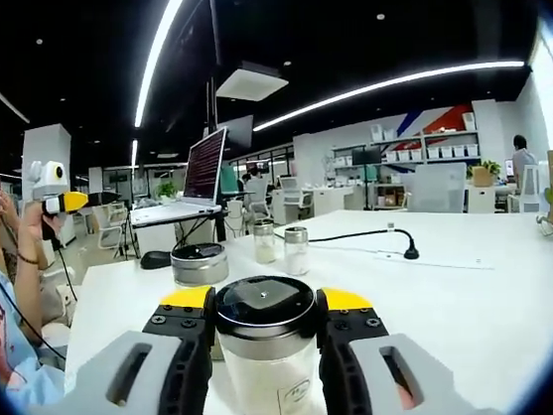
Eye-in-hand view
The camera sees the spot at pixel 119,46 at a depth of 1.3 m.
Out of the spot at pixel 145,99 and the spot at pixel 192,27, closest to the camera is the spot at pixel 192,27.
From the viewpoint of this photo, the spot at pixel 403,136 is 4.2 m away.
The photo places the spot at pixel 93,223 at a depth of 3.4 m.
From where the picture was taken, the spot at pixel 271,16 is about 1.5 m away.
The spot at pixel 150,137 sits 4.2 m from the camera.
